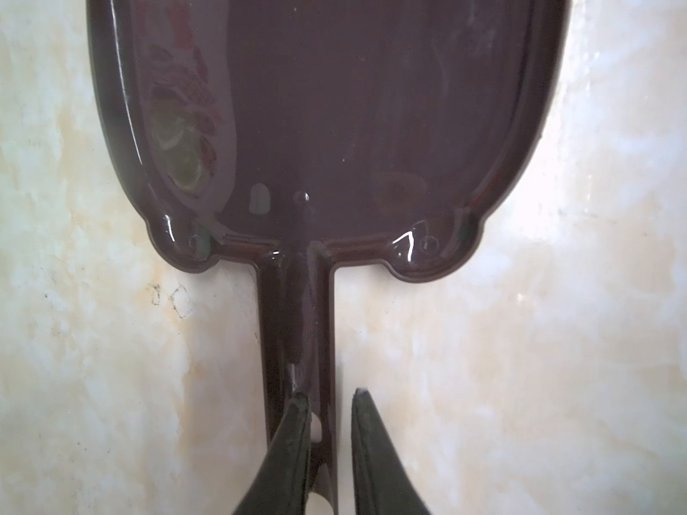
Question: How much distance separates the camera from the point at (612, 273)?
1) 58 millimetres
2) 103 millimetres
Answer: 2

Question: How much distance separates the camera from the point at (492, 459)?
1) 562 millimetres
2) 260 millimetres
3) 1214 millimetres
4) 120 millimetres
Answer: 4

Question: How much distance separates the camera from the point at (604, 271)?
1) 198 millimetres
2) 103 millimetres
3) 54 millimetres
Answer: 2

